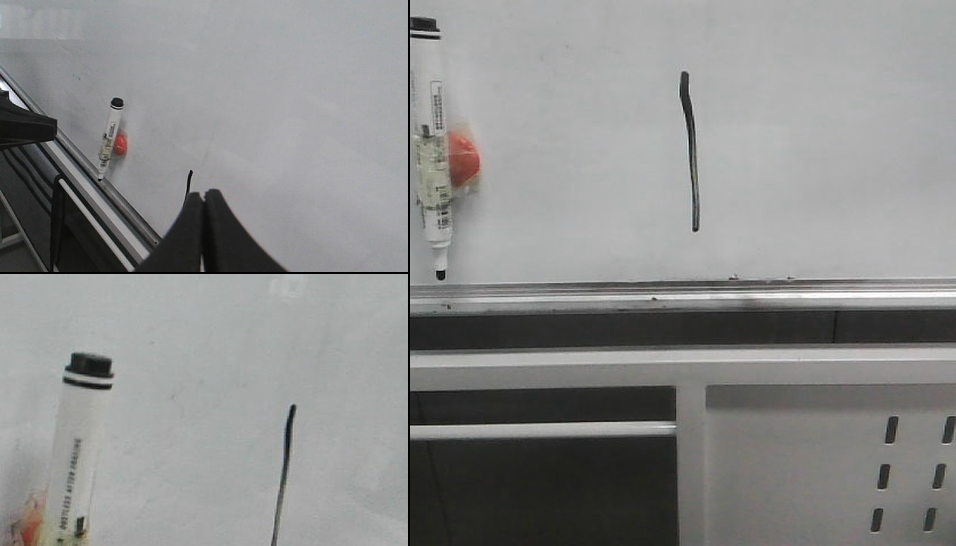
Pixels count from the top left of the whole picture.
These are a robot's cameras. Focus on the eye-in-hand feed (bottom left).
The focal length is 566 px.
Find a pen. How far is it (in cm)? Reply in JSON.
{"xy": [69, 499], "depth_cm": 18.0}
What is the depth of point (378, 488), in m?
0.334
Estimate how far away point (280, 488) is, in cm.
27.4
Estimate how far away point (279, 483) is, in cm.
27.3
